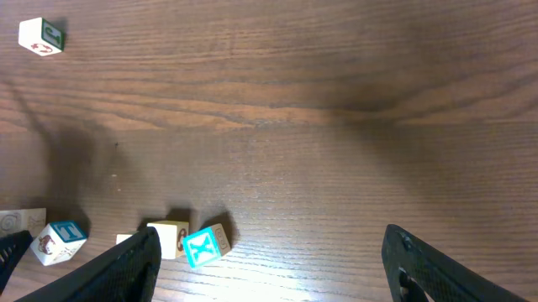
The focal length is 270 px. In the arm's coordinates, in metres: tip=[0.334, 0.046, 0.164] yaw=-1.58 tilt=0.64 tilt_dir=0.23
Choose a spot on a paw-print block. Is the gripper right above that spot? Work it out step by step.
Paw-print block: pixel (56, 244)
Spot straight below the gripper: (298, 220)
Error right in the image ≈ -0.239 m
Error up in the image ≈ -0.027 m
Image right, in the arm's axes = (cos(yaw), sin(yaw)) = (cos(-1.58), sin(-1.58)) = (-0.009, -1.000)
Image up, in the arm's axes = (-sin(yaw), cos(yaw)) = (1.000, -0.009)
Move = error right × image right + error up × image up = -0.239 × (-0.009, -1.000) + (-0.027) × (1.000, -0.009) = (-0.025, 0.239) m
Goal = tip + move = (0.334, 0.046) + (-0.025, 0.239) = (0.309, 0.285) m
Length of the move = √((-0.025)² + 0.239²) = 0.240 m
Lined up (within 0.02 m)? 0.240 ≥ 0.02, so no
